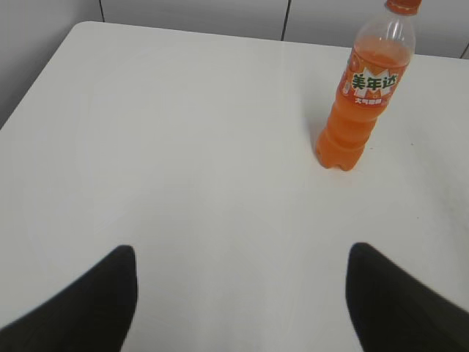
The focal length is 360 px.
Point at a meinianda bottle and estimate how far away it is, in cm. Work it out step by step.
Position in the image: (366, 96)
Edge pixels: (344, 71), (393, 93)
Size in pixels = √((393 - 344)² + (93 - 71)²) = 54 px
Physical size ≈ 5.8 cm
Distance from the camera = focal length · physical size / size in pixels = 360 · 5.8 / 54 = 38.7 cm
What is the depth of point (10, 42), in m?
0.575
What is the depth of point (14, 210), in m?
0.394
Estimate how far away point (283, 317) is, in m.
0.341
